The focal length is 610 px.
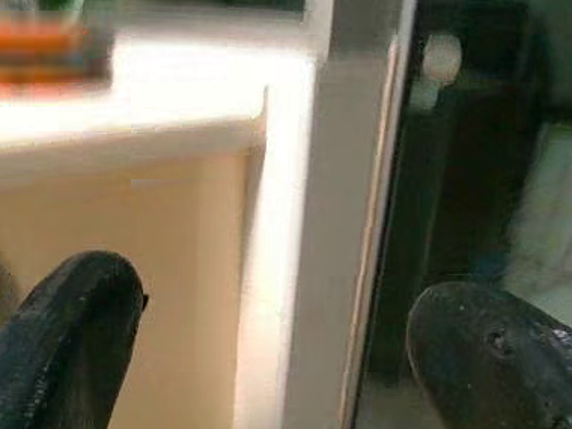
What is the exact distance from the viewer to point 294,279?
0.72 metres

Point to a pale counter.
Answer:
(124, 116)

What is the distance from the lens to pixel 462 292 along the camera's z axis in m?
0.09

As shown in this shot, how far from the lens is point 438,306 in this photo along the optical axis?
95 mm

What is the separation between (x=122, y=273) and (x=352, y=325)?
2.492ft

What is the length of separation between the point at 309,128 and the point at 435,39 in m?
0.27

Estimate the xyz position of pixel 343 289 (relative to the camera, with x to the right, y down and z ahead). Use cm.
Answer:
(7.4, 9.9, 79.5)

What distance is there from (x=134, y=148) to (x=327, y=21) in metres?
0.26

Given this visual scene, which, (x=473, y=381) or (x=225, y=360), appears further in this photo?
(x=225, y=360)

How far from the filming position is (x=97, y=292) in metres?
0.08

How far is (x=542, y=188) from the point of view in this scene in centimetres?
104.2

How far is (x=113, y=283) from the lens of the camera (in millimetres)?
88

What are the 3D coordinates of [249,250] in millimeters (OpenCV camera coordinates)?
(-45, 45, 736)

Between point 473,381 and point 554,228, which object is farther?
point 554,228

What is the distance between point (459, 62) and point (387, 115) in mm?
196

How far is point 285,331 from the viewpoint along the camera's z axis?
734mm

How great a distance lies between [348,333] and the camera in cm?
82.4

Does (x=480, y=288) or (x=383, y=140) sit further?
(x=383, y=140)
